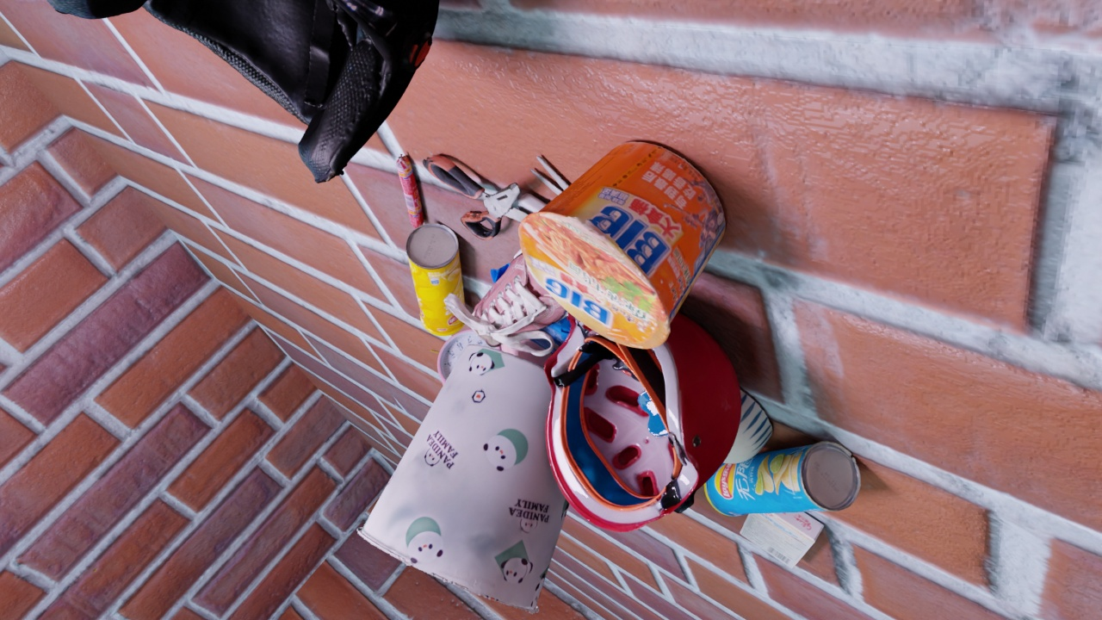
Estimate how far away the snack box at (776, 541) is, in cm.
104.5
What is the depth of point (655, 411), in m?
0.738
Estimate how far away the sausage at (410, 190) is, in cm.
100.5
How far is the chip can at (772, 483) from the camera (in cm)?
88.1
